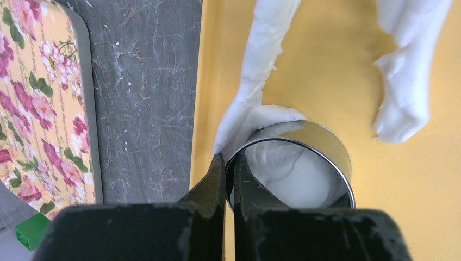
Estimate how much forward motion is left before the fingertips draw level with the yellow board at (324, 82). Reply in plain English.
In the pointing direction, the distance still to close between the jaws and the yellow board at (324, 82) is 20 mm.
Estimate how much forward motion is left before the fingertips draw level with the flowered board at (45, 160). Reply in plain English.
In the pointing direction, the distance still to close between the jaws and the flowered board at (45, 160) is 80 mm.
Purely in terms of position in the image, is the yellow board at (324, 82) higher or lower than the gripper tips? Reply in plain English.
In the image, the yellow board at (324, 82) appears higher than the gripper tips.
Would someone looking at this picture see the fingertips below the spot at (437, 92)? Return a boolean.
True.
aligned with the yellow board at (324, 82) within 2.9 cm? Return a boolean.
False
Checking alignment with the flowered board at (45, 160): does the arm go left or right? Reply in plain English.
Relative to my fingers, the flowered board at (45, 160) is on my left.
